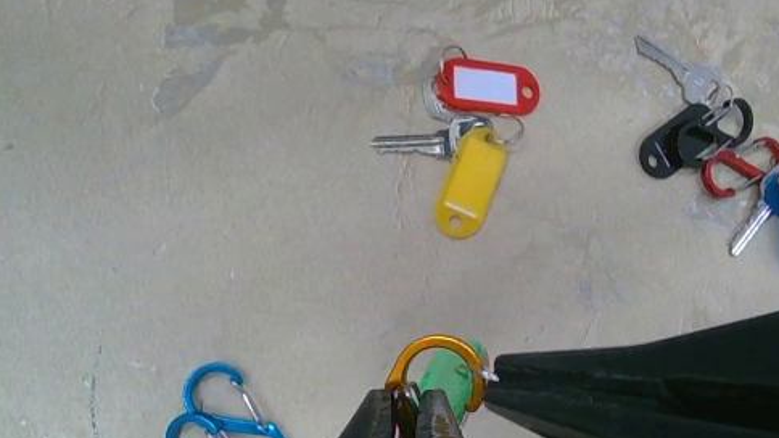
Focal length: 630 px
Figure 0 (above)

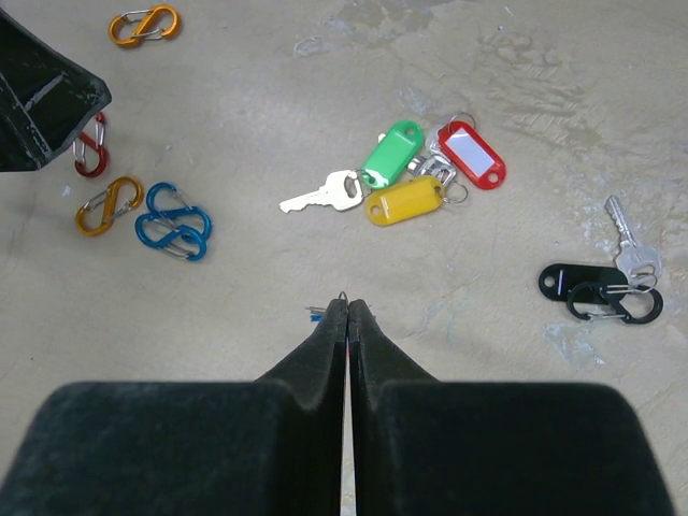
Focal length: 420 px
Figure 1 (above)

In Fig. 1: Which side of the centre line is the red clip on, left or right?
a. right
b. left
b. left
